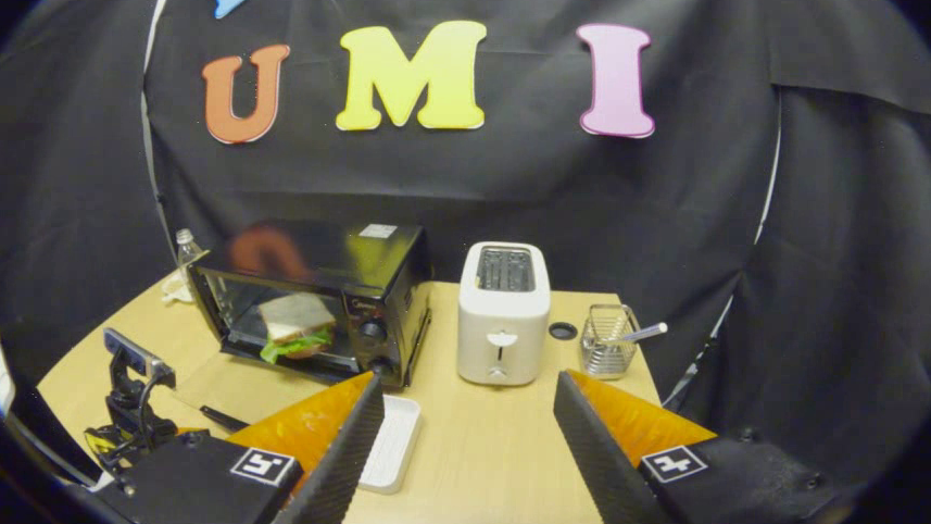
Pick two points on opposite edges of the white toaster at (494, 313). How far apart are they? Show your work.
True span ≈ 11.3 cm
Edge pixels: (458, 312), (547, 315)
Apparent span = √((547 − 458)² + (315 − 312)²) = 89 px
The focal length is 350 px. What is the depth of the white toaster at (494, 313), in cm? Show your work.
Depth = focal length × true span / apparent span = 350 × 11.3 / 89 = 44.4 cm
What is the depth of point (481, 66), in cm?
68.7
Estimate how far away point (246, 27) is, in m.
0.686
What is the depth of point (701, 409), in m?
0.741
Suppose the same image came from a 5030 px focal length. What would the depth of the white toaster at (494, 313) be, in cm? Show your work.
Depth = focal length × true span / apparent span = 5030 × 11.3 / 89 = 638.6 cm
